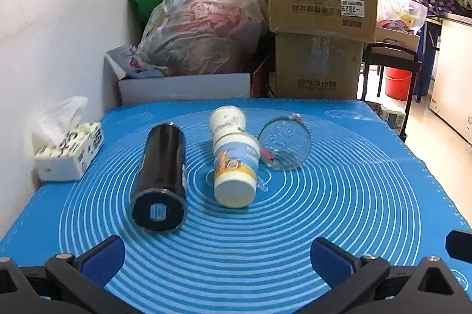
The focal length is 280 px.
true width of the black tumbler ... 2.4 inches
the tissue box at pixel (65, 161) camera range ... 16.6 inches
farther one between the black tumbler and the small white cup at pixel (227, 120) ... the small white cup
